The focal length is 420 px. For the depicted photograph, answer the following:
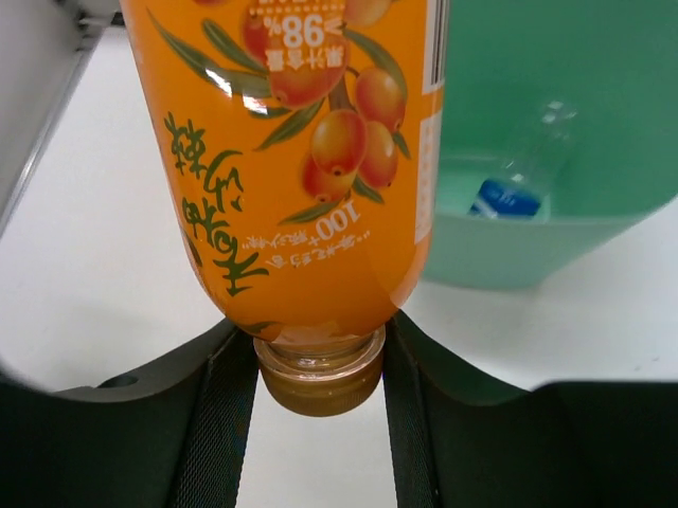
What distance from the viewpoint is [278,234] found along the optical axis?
0.07 m

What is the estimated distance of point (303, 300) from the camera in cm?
8.2

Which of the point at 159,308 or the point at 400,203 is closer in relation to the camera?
the point at 400,203

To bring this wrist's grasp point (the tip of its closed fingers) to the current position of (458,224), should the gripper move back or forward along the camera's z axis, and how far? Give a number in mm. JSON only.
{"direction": "forward", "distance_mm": 128}

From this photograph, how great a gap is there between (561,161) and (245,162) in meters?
0.44

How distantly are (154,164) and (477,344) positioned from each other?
0.54 meters

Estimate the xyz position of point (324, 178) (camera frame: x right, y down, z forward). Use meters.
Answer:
(-0.003, -0.014, 0.072)

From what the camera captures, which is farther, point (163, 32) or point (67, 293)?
point (67, 293)

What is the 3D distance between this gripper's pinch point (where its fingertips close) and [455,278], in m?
0.34

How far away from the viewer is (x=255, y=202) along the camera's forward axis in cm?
7.3

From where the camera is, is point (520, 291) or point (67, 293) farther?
point (67, 293)

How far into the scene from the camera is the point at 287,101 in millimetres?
66

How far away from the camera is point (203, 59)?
0.213ft

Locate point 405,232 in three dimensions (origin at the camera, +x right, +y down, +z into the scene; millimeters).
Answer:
(13, -6, 84)

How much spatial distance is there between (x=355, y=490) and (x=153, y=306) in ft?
1.17

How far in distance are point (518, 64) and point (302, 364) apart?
396 millimetres

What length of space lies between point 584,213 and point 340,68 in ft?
1.32

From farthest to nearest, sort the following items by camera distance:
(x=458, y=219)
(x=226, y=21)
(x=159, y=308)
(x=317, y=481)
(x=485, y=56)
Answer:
(x=159, y=308) → (x=317, y=481) → (x=485, y=56) → (x=458, y=219) → (x=226, y=21)

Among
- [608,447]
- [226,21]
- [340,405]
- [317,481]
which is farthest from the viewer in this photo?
[317,481]

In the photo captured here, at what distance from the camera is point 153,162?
64.2 cm

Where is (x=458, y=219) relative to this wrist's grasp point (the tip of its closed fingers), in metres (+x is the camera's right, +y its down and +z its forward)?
(0.083, -0.043, 0.119)

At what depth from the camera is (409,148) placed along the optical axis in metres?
0.08

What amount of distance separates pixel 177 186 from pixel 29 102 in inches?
34.74

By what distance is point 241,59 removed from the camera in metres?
0.06

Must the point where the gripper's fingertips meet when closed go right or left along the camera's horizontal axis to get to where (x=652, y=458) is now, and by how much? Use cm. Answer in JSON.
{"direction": "right", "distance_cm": 3.0}

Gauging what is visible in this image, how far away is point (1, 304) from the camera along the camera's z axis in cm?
62.4

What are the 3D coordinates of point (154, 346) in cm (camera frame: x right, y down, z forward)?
(-25.0, 11.7, 55.8)
